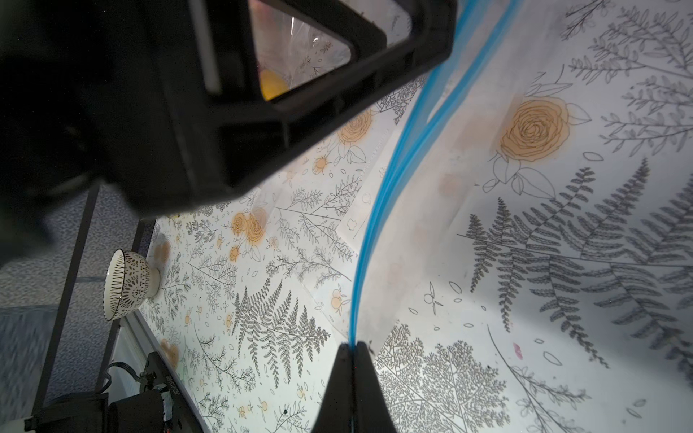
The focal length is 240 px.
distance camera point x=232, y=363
29.6cm
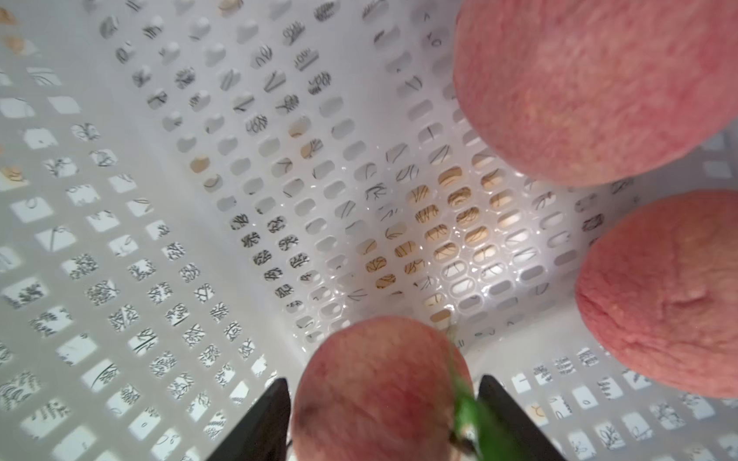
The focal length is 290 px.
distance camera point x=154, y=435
10.5cm
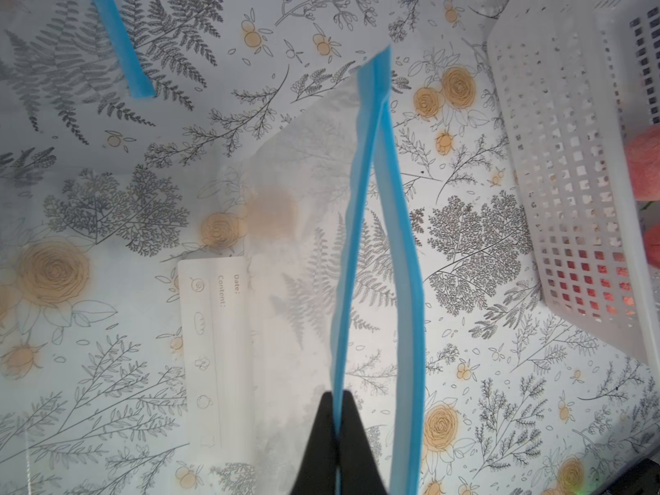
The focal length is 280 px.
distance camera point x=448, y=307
26.1cm
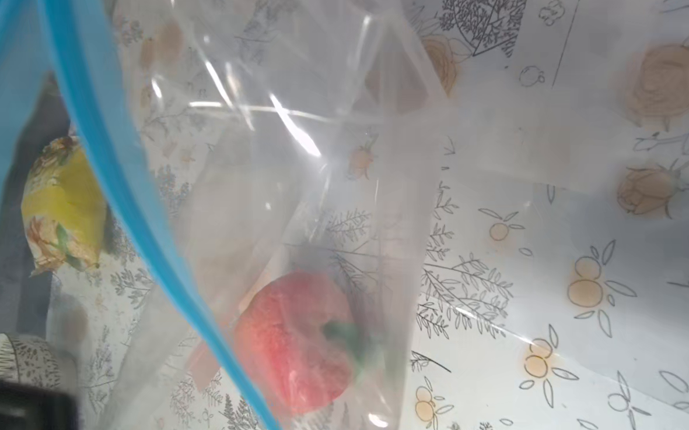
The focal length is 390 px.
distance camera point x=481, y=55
20.0cm
